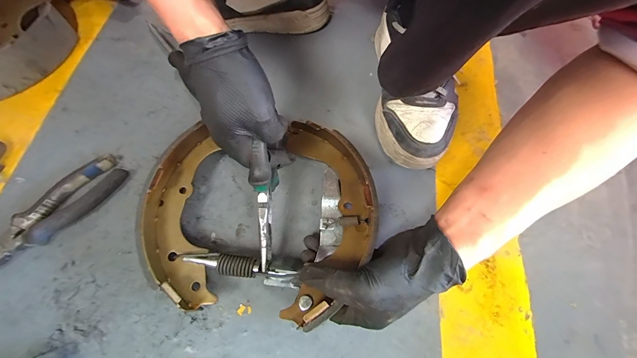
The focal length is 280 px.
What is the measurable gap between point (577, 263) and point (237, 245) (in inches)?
16.54

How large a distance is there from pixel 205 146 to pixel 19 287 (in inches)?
10.01

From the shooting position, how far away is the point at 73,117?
0.406 meters

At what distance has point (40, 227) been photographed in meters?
0.324

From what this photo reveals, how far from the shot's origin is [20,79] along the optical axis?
0.405m

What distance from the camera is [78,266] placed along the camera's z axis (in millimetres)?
326

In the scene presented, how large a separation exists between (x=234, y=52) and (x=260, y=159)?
0.325 feet

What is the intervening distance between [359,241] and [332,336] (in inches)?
4.33

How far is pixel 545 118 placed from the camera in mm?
247

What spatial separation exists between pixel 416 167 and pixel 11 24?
2.103 feet

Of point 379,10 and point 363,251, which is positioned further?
point 379,10

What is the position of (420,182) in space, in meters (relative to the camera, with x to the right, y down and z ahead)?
(0.141, 0.004, 0.390)

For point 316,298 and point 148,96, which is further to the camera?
point 148,96

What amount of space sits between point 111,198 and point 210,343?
0.217 metres

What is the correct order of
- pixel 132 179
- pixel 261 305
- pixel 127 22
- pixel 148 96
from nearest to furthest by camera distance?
pixel 261 305 < pixel 132 179 < pixel 148 96 < pixel 127 22

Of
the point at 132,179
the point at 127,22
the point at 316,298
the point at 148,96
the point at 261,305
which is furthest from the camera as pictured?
the point at 127,22

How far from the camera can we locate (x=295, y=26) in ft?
1.560

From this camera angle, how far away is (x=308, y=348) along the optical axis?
304mm

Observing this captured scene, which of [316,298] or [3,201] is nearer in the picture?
[316,298]

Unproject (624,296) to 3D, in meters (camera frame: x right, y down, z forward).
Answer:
(0.356, 0.137, 0.329)

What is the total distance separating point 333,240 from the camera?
319mm

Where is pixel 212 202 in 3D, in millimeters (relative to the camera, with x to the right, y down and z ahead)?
(-137, 30, 363)

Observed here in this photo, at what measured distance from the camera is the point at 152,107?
1.374ft
